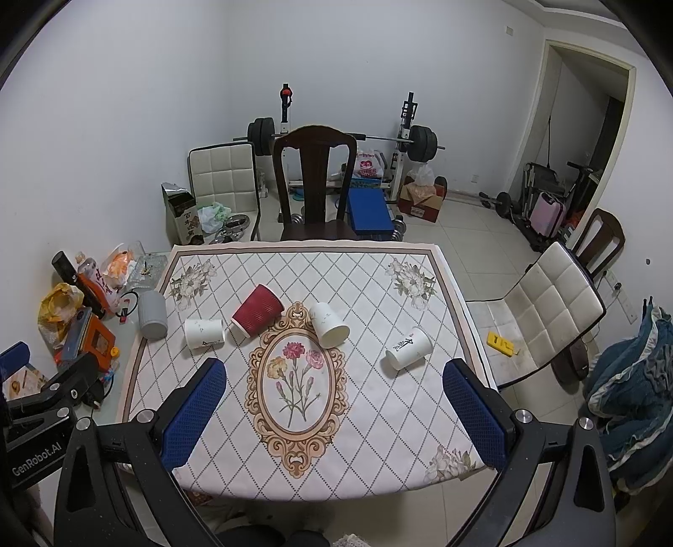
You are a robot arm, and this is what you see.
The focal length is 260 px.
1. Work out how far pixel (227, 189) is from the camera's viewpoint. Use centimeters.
Approximately 135.7 cm.
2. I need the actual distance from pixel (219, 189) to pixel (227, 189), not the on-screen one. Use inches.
Roughly 2.1 in in a straight line.
